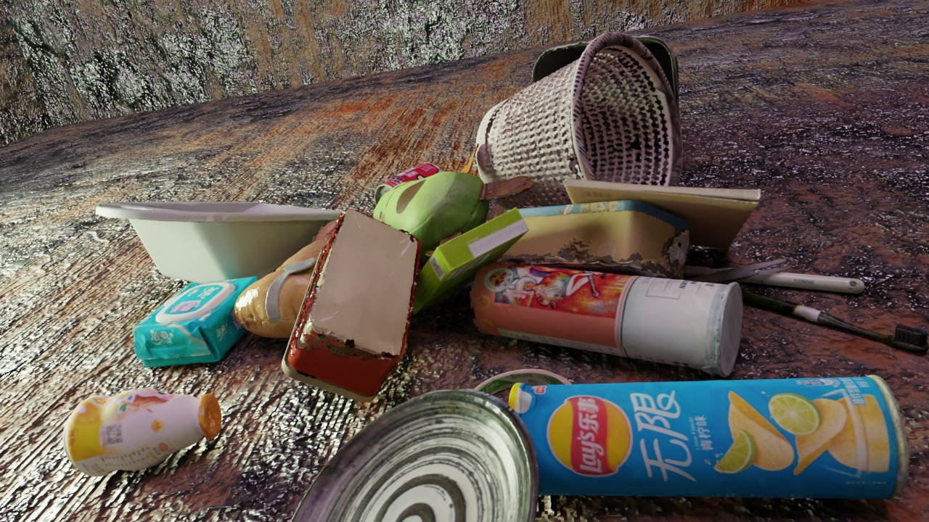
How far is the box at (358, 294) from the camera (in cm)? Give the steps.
Edge pixels: (390, 226), (331, 392)
True span across the view ≈ 15.4 cm
Span in pixels = √((390 − 331)² + (392 − 226)²) = 176 px
Focal length ≈ 670 px
Depth = focal length × true span ÷ span in pixels = 670 × 15.4 ÷ 176 = 58.6 cm
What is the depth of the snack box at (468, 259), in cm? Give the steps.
Edge pixels: (414, 294), (528, 229)
True span across the view ≈ 12.5 cm
Span in pixels = √((528 − 414)² + (294 − 229)²) = 131 px
Depth = focal length × true span ÷ span in pixels = 670 × 12.5 ÷ 131 = 63.9 cm
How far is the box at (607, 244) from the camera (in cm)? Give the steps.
Edge pixels: (522, 218), (689, 234)
True span across the view ≈ 15.8 cm
Span in pixels = √((689 − 522)² + (234 − 218)²) = 168 px
Depth = focal length × true span ÷ span in pixels = 670 × 15.8 ÷ 168 = 63.0 cm
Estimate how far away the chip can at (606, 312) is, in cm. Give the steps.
Edge pixels: (470, 305), (740, 331)
True span across the view ≈ 22.6 cm
Span in pixels = √((740 − 470)² + (331 − 305)²) = 271 px
Depth = focal length × true span ÷ span in pixels = 670 × 22.6 ÷ 271 = 55.9 cm
